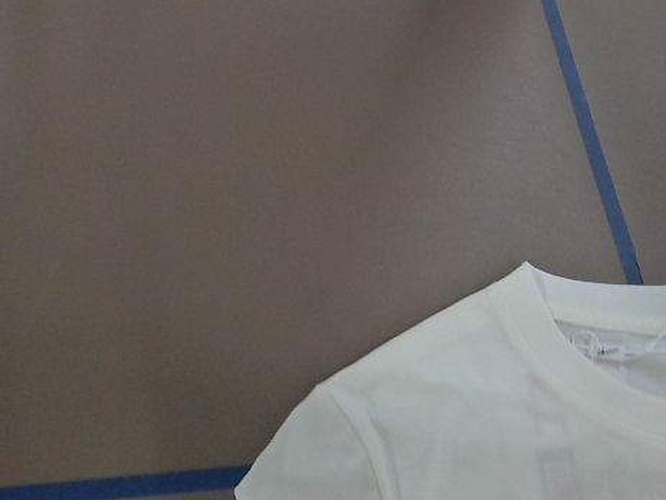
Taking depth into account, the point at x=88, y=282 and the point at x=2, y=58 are 172 mm apart.
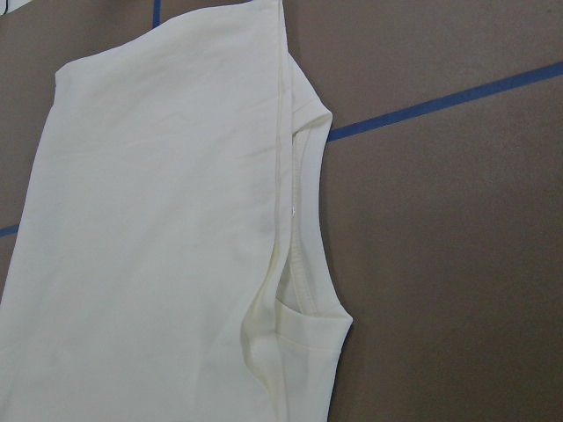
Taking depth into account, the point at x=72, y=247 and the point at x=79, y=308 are 63 mm apart.
